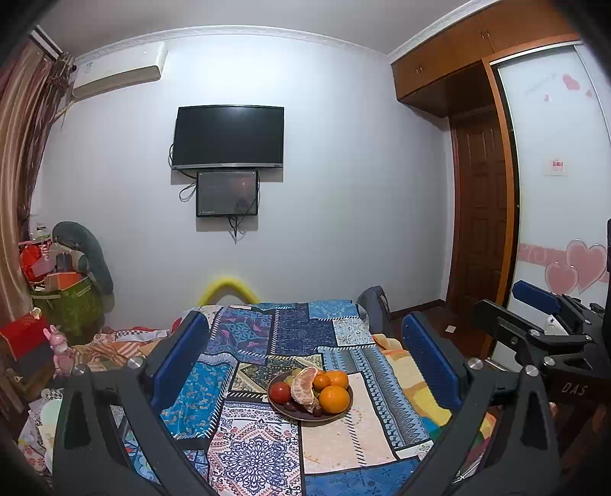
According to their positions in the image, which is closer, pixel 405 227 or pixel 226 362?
pixel 226 362

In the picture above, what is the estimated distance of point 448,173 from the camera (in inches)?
79.62

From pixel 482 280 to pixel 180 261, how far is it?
8.209 feet

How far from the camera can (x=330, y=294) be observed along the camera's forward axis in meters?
1.782

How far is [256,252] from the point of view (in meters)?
1.565

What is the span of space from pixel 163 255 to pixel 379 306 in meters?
1.570

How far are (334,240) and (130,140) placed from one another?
5.537ft

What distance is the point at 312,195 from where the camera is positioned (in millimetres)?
1630

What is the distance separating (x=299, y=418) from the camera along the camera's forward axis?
0.376 m

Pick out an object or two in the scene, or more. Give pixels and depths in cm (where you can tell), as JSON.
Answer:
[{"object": "TV", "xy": [229, 137], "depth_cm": 133.4}, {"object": "green bin", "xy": [68, 305]}, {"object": "patchwork-covered bed", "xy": [248, 450]}, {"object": "red tomato", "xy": [281, 392], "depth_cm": 42.8}, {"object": "wooden door", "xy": [481, 244], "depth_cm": 173.1}, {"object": "dark round plate", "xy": [305, 417], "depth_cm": 38.7}]

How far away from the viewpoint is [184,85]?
1.221 meters

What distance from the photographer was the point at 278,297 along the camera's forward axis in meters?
1.658

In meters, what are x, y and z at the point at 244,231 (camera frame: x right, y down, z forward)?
(-0.408, -0.097, 1.522)

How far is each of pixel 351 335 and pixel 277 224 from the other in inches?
39.88

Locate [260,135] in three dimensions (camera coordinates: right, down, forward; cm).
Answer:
(-29.7, -72.3, 139.6)

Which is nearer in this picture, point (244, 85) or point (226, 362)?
point (226, 362)

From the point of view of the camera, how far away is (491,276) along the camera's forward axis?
1615 millimetres

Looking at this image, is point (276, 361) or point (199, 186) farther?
point (199, 186)
